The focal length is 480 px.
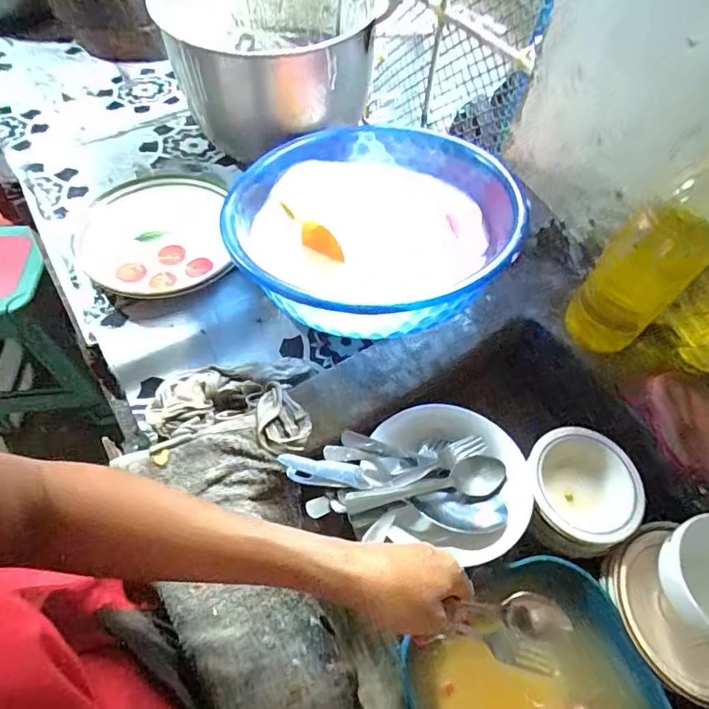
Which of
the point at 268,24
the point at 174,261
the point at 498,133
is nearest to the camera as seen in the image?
the point at 174,261

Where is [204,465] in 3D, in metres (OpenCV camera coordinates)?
(-0.145, 0.107, 0.458)

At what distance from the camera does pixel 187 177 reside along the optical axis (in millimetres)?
705

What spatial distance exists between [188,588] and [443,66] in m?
0.75

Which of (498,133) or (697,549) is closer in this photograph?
(697,549)

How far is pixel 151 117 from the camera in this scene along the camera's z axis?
84.3 cm

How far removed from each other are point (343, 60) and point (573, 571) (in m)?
0.66

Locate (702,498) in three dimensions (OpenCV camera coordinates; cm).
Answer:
(34.9, 14.4, 47.7)

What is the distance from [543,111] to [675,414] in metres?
0.36

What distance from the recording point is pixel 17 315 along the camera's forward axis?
1.08 m

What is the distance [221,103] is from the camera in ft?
2.20

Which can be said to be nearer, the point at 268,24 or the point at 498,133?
the point at 498,133

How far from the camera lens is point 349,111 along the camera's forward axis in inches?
28.77

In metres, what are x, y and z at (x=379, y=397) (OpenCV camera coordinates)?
(0.028, 0.047, 0.526)

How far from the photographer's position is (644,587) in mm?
462

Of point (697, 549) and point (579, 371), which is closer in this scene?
point (697, 549)

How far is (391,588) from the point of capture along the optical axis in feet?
1.02

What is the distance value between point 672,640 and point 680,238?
1.209 feet

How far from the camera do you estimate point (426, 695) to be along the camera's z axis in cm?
41.3

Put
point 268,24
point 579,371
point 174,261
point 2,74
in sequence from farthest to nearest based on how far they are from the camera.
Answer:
point 2,74, point 268,24, point 174,261, point 579,371

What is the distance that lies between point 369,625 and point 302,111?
66.0 cm

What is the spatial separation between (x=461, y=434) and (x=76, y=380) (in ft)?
3.69

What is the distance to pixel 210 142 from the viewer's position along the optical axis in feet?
2.54
